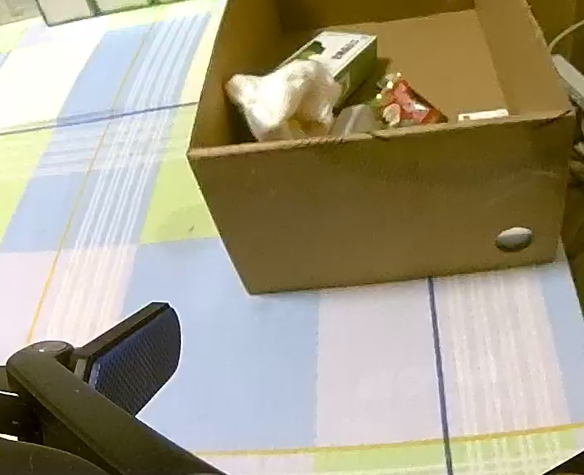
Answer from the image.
Operator: Check whether the distance from the camera to the open cardboard box at pixel [387, 192] is below 6 inches. Yes or no?
Robot: No.
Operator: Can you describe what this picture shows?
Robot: An open cardboard box holding a few small items sits on a surface with a colourful checked covering, with a dark gripper at the lower left.
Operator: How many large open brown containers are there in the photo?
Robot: There is one large open brown container.
Operator: Distance of the point at [162, 170] from the lens? Use inches.
Robot: Around 21.3 inches.
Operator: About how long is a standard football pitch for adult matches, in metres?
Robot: A standard adult football pitch is about 105 metres long.
Operator: Next: the point at [538, 391] or the point at [374, 261], which is closer to the camera?
Robot: The point at [538, 391].
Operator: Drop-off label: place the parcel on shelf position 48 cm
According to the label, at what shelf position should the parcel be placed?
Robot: The parcel should be placed at shelf position 48 cm.
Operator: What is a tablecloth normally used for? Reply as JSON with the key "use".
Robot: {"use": "covering and protecting a table"}
Operator: What is the depth value of the spot at pixel [275, 97]? Use inches.
Robot: Around 15.0 inches.
